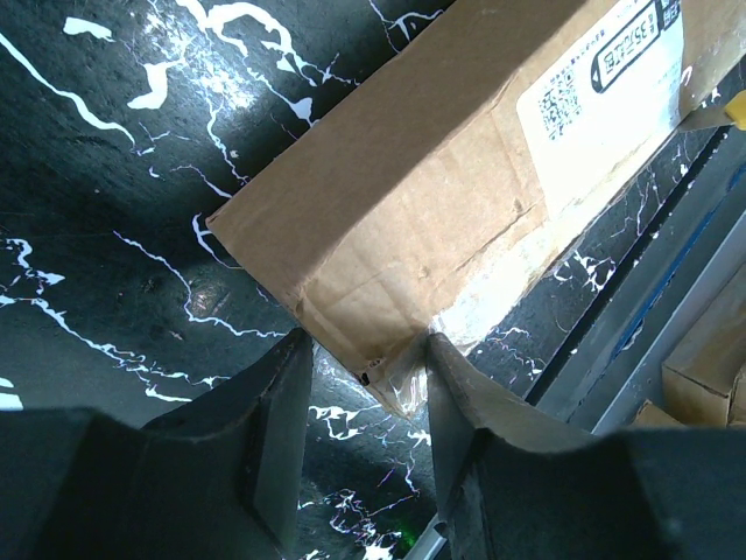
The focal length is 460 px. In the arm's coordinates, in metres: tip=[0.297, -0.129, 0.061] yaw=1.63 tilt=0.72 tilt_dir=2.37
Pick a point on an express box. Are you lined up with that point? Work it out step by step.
Express box: pixel (466, 175)
Going straight down, the gripper lands at: (368, 343)
Offset right in the picture ≈ 0.019 m
Offset up in the picture ≈ 0.056 m
Picture right, in the arm's axes = (cos(yaw), sin(yaw)) = (cos(1.63), sin(1.63)) = (-0.059, 0.998)
Picture up, in the arm's axes = (-sin(yaw), cos(yaw)) = (-0.998, -0.059)
Move = offset right · picture right + offset up · picture up = 0.019 · (-0.059, 0.998) + 0.056 · (-0.998, -0.059) = (-0.057, 0.016) m
Target = tip + move = (0.297, -0.129) + (-0.057, 0.016) = (0.240, -0.113) m
Length of the move = √((-0.057)² + 0.016²) = 0.059 m
Lined up (within 0.02 m)? 0.059 ≥ 0.02, so no
